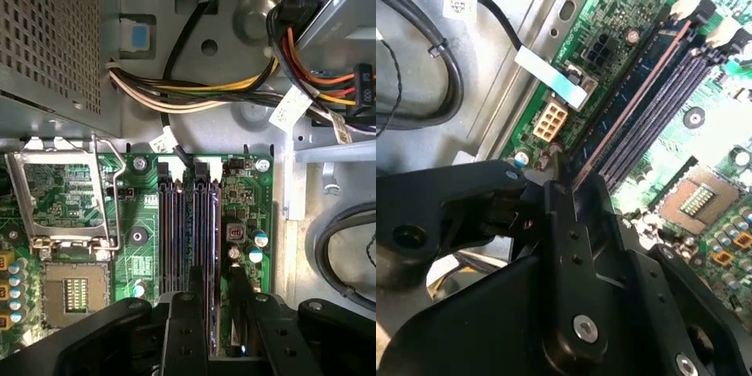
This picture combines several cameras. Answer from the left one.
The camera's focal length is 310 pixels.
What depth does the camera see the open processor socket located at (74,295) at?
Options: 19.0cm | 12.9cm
19.0cm
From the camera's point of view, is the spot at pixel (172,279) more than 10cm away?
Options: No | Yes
Yes
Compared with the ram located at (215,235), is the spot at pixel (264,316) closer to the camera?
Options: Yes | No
Yes
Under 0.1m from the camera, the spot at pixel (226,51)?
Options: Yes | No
No
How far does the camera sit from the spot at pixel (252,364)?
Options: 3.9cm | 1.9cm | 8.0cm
8.0cm
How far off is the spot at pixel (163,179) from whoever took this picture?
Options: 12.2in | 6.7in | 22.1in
6.7in
